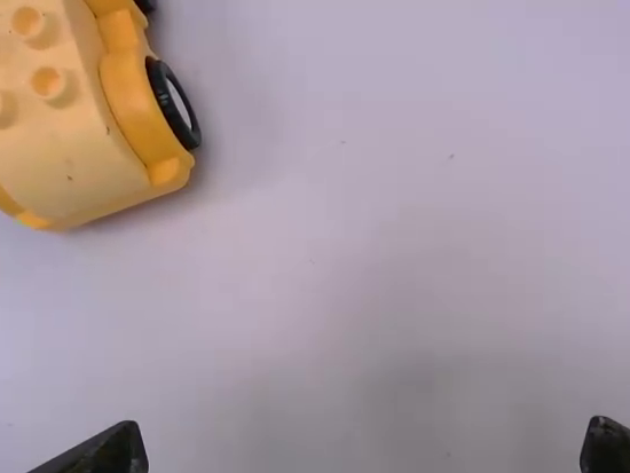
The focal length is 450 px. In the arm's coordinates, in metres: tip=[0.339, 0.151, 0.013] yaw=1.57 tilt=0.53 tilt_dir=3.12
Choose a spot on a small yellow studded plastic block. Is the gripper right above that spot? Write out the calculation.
Small yellow studded plastic block: pixel (89, 148)
Spot straight below the gripper: (364, 398)
Offset right in the picture ≈ -0.070 m
Offset up in the picture ≈ 0.070 m
Picture right, in the arm's axes = (cos(yaw), sin(yaw)) = (cos(1.57), sin(1.57)) = (0.001, 1.000)
Picture up, in the arm's axes = (-sin(yaw), cos(yaw)) = (-1.000, 0.001)
Move = offset right * picture right + offset up * picture up = -0.070 * (0.001, 1.000) + 0.070 * (-1.000, 0.001) = (-0.070, -0.070) m
New position = tip + move = (0.339, 0.151) + (-0.070, -0.070) = (0.269, 0.081) m
Length of the move = sqrt((-0.070)^2 + (-0.070)^2) = 0.099 m
Lined up (within 0.02 m)? 0.099 >= 0.02, so no
